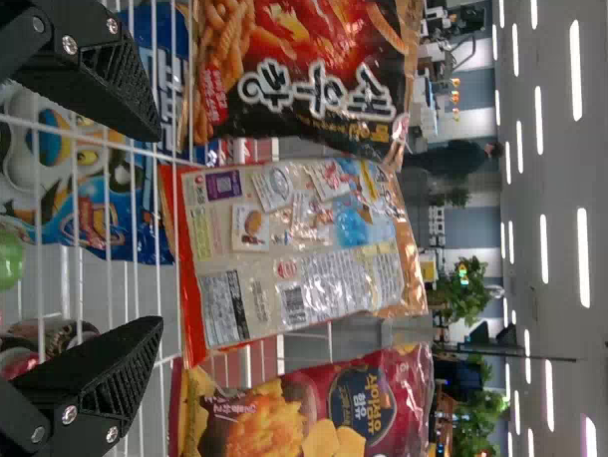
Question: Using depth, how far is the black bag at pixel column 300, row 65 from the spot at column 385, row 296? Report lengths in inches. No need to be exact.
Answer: About 8 in.

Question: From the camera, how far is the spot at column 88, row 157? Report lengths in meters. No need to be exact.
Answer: It's 0.39 m away.

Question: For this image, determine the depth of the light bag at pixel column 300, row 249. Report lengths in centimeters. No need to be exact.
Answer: 33 cm from the camera.

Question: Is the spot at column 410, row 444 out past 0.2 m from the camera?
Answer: Yes.

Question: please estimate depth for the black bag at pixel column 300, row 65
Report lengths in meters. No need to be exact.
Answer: It's 0.33 m away.

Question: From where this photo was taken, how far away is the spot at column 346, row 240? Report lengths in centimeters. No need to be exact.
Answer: Depth: 34 cm.

